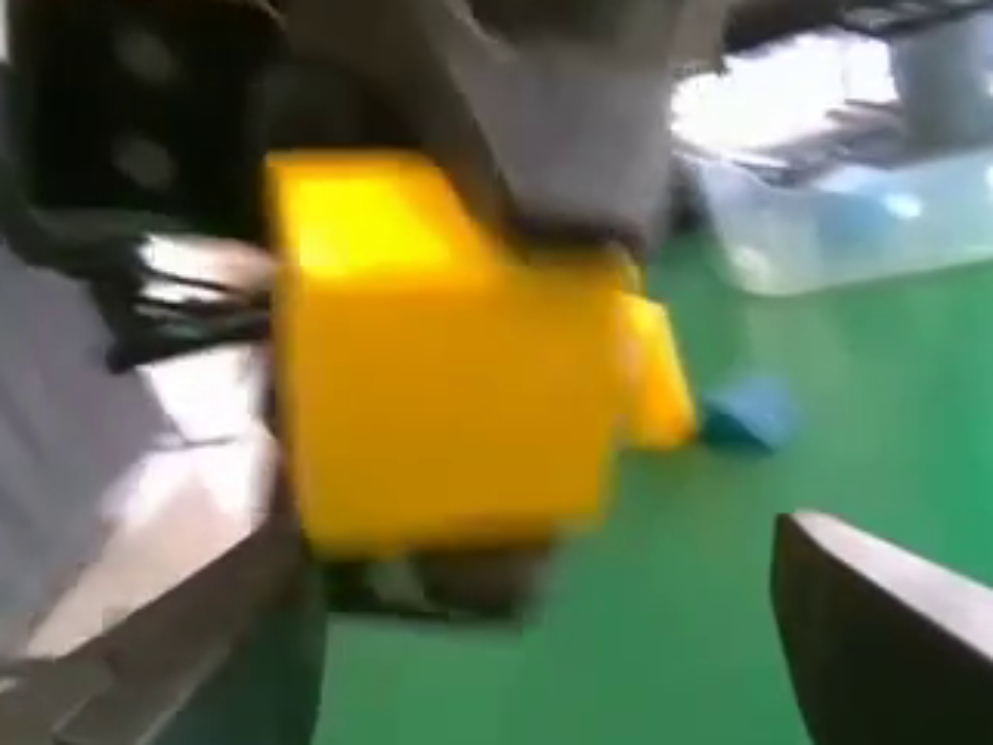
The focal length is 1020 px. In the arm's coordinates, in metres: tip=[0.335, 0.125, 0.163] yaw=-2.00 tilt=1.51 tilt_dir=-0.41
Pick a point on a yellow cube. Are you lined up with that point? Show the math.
Yellow cube: pixel (453, 375)
Going straight down, the gripper lands at: (569, 554)
Gap right in the image ≈ -0.003 m
Gap up in the image ≈ -0.010 m (measured parallel to the ground, though from here the point appears above the landing spot)
Image right, in the arm's axes = (cos(yaw), sin(yaw)) = (cos(-2.00), sin(-2.00)) = (-0.416, -0.909)
Image up, in the arm's axes = (-sin(yaw), cos(yaw)) = (0.909, -0.416)
Move = gap right · image right + gap up · image up = -0.003 · (-0.416, -0.909) + (-0.010) · (0.909, -0.416) = (-0.008, 0.007) m
Goal = tip + move = (0.335, 0.125) + (-0.008, 0.007) = (0.327, 0.132) m
Distance to move = √((-0.008)² + 0.007²) = 0.011 m
Lined up (within 0.02 m)? 0.011 < 0.02, so yes
